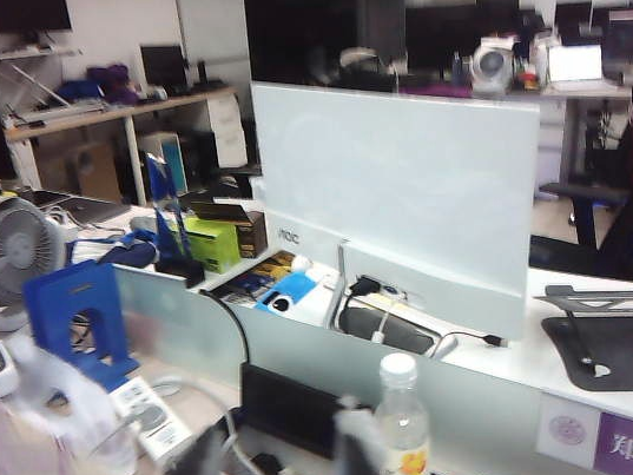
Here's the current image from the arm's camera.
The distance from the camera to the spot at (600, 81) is 3.78 meters.
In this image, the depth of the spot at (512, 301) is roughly 0.72 meters.
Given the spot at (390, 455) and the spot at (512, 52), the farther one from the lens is the spot at (512, 52).
